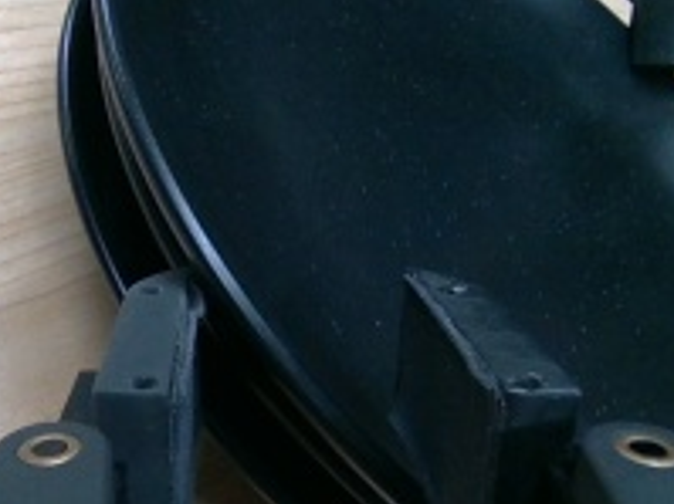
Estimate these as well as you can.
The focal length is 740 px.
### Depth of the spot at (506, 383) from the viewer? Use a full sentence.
The distance from the camera to the spot at (506, 383) is 75 millimeters.

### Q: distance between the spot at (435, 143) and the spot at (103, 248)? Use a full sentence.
The segment joining the spot at (435, 143) and the spot at (103, 248) has a length of 120 millimeters.

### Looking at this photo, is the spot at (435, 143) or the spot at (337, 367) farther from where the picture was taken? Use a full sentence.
Of the pair the spot at (435, 143) and the spot at (337, 367), the one farther out is the spot at (435, 143).

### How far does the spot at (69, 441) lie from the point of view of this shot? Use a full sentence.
The spot at (69, 441) sits 66 millimeters from the camera.

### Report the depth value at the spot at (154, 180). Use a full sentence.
In camera coordinates, the spot at (154, 180) has a depth of 100 millimeters.

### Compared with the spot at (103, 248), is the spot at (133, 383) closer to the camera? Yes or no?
Yes

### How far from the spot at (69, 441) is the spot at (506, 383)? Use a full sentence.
The distance from the spot at (506, 383) to the spot at (69, 441) is 43 millimeters.

